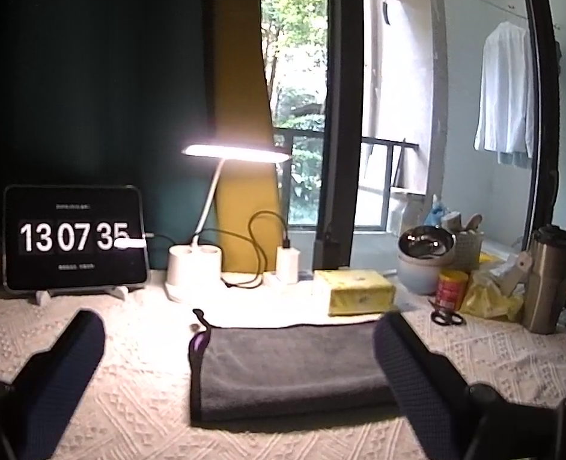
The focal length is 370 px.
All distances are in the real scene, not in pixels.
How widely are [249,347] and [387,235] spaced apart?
228.2 cm

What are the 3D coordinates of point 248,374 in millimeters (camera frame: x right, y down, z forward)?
(-35, 161, 388)

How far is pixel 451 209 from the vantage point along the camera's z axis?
2548 millimetres

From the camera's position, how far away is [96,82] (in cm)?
55.1

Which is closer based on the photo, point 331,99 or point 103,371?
point 103,371

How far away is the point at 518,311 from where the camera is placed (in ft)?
1.779

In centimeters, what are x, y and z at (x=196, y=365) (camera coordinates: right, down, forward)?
(-9.2, 15.0, 38.0)

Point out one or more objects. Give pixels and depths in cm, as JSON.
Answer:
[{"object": "grey towel", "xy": [290, 373], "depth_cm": 40.0}, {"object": "lamp", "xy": [194, 265], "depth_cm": 61.6}]

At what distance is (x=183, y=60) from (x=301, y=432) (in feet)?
1.881

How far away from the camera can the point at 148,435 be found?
0.278 m

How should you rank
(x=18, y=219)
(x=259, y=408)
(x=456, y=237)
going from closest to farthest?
(x=259, y=408) → (x=18, y=219) → (x=456, y=237)

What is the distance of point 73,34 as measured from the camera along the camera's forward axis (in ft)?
1.654

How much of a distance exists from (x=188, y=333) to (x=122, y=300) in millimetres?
146

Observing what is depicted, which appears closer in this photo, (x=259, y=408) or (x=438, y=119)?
(x=259, y=408)

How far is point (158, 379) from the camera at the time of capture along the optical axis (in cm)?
36.6

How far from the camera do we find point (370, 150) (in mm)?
2729

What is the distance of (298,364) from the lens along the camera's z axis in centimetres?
42.0

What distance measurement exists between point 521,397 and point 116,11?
0.849 metres
